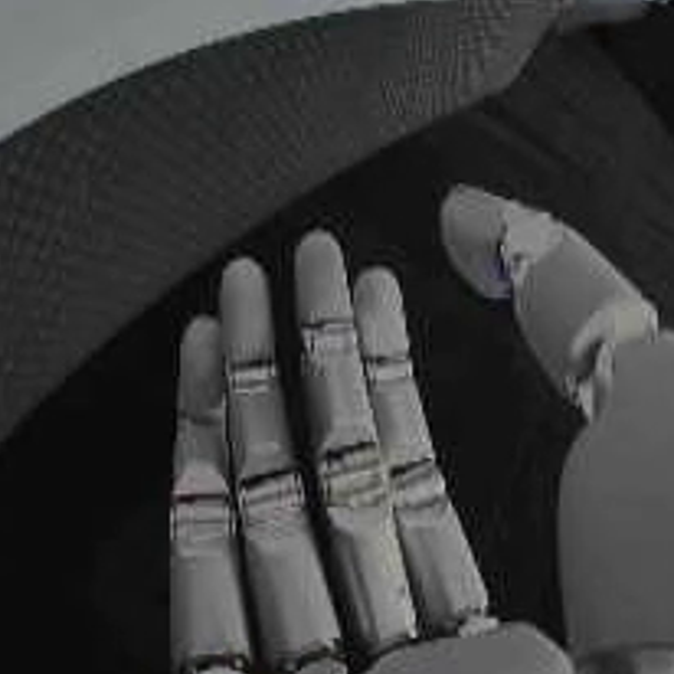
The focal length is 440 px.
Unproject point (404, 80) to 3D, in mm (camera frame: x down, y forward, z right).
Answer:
(-190, 382, 51)

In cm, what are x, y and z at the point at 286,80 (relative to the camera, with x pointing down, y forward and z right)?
(-12.4, 26.2, -3.8)

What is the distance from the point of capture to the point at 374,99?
36.7cm

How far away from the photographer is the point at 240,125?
0.847 ft

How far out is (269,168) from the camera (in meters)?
0.313

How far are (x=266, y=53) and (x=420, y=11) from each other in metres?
0.155

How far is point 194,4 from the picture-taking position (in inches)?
6.83

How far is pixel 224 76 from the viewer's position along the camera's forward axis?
0.220 meters

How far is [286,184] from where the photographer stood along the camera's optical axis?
1.133 ft

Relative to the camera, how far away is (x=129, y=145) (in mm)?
200

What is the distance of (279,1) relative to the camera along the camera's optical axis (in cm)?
20.9

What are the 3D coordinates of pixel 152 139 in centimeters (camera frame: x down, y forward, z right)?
(-7.6, 21.0, -9.5)

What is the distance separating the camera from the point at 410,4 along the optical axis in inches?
11.83
